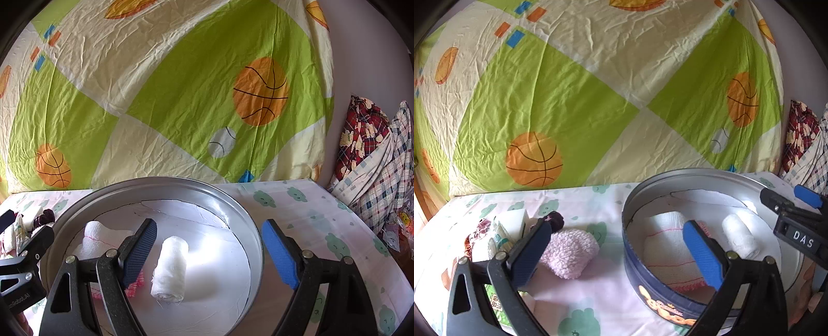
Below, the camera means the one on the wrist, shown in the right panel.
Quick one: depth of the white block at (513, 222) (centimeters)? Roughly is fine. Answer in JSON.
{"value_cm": 23}
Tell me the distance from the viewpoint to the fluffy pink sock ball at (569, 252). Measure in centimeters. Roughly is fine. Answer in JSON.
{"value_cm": 17}
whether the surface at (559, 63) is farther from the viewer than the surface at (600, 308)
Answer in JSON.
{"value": true}
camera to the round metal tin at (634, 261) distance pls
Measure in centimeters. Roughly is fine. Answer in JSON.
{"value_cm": 13}
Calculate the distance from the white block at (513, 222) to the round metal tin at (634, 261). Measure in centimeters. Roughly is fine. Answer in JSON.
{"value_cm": 22}
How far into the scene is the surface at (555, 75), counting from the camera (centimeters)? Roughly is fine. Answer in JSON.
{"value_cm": 24}
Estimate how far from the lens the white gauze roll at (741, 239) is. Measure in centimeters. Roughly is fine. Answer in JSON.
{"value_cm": 14}
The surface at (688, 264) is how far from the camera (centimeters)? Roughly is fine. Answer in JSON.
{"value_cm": 13}
